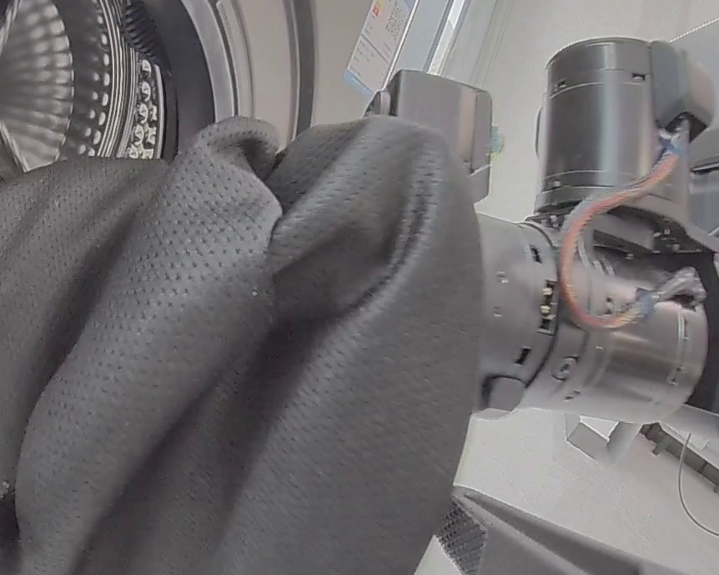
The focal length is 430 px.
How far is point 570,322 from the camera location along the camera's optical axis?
12.0cm

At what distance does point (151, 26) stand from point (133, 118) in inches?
12.08

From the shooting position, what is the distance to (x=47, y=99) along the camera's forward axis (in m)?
0.37

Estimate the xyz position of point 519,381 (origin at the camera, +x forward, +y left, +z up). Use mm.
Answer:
(126, -46, -26)

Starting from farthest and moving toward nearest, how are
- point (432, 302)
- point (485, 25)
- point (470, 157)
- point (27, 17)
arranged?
point (485, 25)
point (27, 17)
point (470, 157)
point (432, 302)

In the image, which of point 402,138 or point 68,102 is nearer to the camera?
point 402,138

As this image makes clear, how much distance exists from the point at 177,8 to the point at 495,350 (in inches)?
8.37

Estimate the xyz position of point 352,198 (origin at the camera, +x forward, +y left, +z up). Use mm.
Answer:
(77, 1, 16)

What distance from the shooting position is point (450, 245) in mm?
83

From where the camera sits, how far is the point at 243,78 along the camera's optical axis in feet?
0.80

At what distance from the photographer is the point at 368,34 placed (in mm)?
320

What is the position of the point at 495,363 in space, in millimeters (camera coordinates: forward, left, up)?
(123, -38, -21)

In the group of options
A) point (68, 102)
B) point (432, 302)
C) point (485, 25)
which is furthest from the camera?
point (485, 25)

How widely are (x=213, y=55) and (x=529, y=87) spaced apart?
233.3 centimetres

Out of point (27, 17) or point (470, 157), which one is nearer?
point (470, 157)

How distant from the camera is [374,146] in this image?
82 mm

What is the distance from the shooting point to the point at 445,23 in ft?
6.28

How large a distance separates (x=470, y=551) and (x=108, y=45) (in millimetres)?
568

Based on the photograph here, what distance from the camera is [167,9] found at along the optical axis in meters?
0.19

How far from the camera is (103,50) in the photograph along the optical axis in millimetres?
408

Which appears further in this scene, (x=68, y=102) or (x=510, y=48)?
(x=510, y=48)

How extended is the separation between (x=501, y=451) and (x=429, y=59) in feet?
5.43

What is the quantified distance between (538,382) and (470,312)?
57 millimetres
